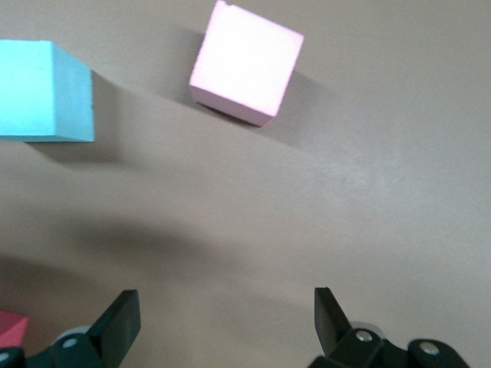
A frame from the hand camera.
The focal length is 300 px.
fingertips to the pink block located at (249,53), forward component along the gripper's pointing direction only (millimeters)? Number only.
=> 54
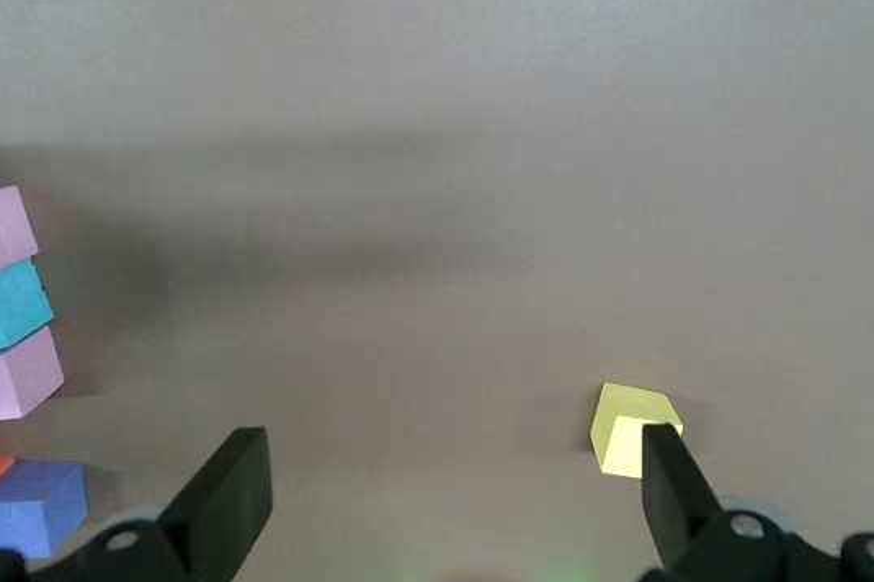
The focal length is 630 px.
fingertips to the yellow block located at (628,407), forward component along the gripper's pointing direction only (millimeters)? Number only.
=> 394
